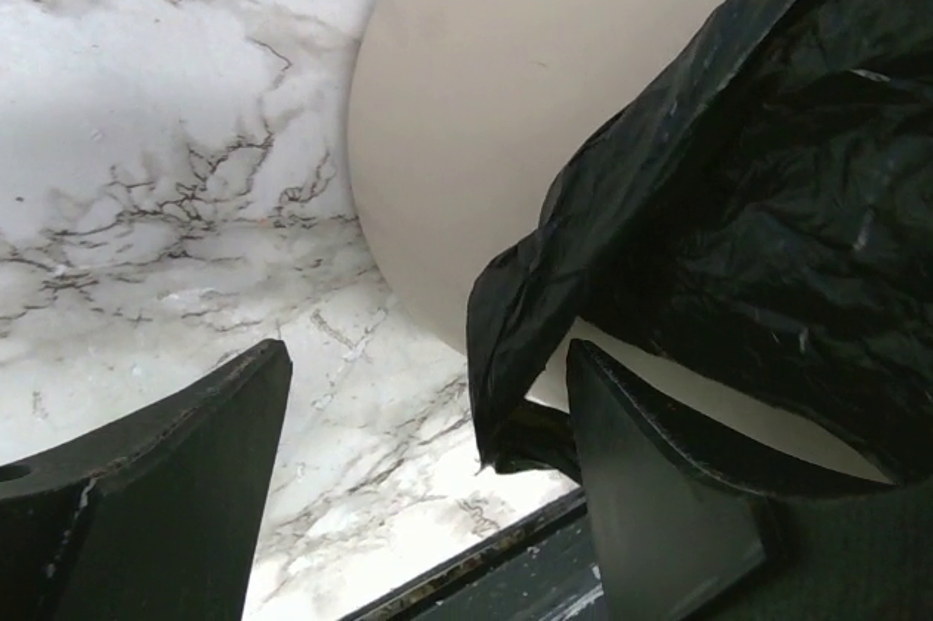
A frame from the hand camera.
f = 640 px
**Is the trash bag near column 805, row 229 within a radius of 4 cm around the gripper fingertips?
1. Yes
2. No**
2.

